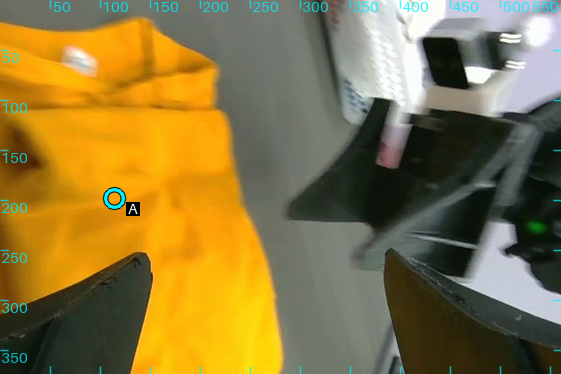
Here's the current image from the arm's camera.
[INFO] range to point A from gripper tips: 88 millimeters.
